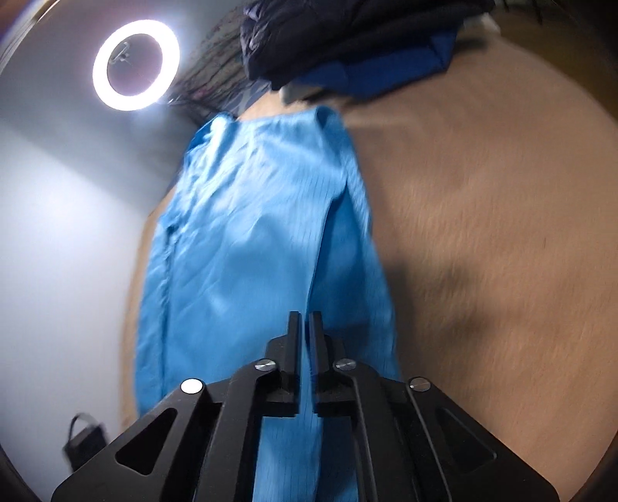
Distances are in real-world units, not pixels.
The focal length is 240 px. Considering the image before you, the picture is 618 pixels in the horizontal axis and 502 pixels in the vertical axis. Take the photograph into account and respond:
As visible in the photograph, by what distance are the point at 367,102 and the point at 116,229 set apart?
78.2cm

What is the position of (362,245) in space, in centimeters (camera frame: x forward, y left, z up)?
(15.1, -3.9, 0.8)

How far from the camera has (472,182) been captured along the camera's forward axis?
5.02 inches

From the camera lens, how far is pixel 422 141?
0.16 m

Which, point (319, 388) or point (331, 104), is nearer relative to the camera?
point (319, 388)

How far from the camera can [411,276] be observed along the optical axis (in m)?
0.14

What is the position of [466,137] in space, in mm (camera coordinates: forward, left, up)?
(137, -130, 95)

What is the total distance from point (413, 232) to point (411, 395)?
4.49 inches

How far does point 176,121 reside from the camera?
3.029 ft

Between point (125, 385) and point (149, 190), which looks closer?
point (125, 385)

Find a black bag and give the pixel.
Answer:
[83,440]

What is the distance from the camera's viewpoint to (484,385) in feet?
0.28

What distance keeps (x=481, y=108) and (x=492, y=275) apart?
0.489 ft

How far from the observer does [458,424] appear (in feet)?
0.14

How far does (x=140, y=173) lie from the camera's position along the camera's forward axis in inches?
28.13

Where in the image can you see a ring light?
[135,65]

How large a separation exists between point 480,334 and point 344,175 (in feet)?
0.48

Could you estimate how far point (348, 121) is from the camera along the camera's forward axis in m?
0.23

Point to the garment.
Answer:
(251, 251)

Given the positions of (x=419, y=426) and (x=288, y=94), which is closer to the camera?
(x=419, y=426)
